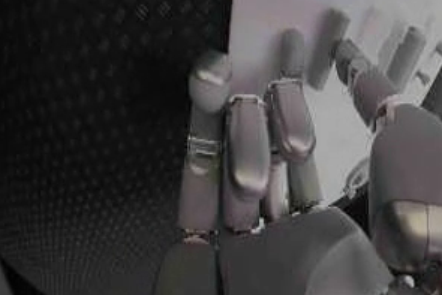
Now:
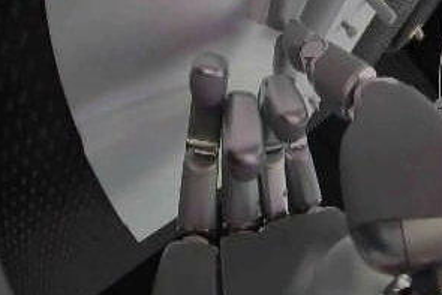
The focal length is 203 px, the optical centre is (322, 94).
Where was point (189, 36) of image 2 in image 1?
[310, 85]
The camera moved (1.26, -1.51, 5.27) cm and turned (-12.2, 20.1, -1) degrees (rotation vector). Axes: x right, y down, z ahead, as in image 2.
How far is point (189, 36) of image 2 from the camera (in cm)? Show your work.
Match in image 1: (310, 85)
Lens distortion: too large to triangulate
Depth by eye: about 11.2 cm
